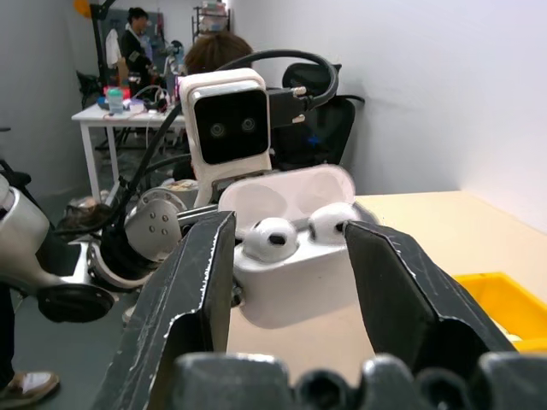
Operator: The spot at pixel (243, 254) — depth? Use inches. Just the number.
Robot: 6.1
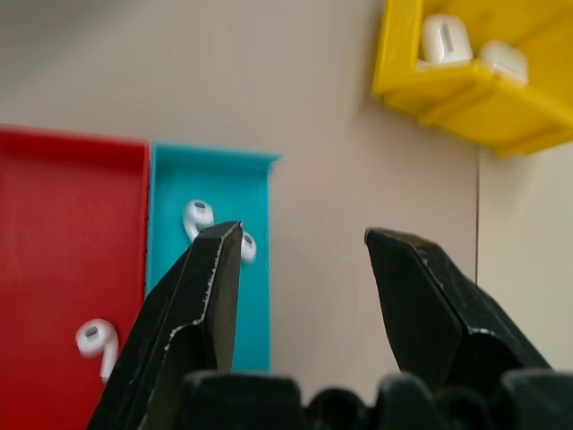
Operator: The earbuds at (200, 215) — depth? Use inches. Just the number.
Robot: 7.9
